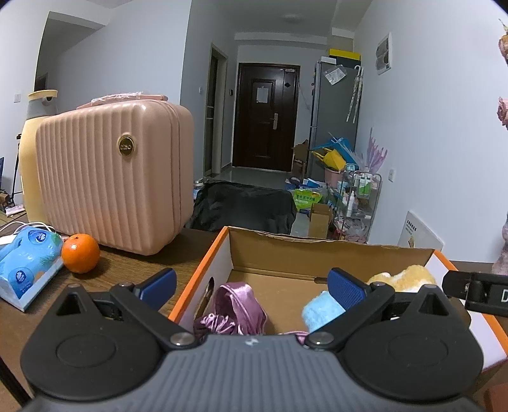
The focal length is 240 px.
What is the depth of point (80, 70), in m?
2.253
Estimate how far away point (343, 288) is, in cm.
11.9
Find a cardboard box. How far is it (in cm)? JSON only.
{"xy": [321, 215], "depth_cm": 193.4}
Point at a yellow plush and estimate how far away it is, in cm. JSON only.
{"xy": [415, 276], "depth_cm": 20.4}
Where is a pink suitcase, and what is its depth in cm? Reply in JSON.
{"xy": [115, 160], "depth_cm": 28.1}
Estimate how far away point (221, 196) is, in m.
1.180
